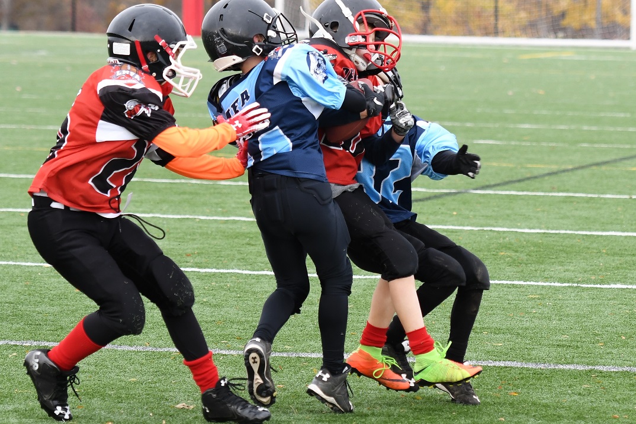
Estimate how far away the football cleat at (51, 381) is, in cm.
876.0
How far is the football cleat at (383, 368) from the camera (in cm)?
908.0
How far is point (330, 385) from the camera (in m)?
8.953
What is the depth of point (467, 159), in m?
9.213
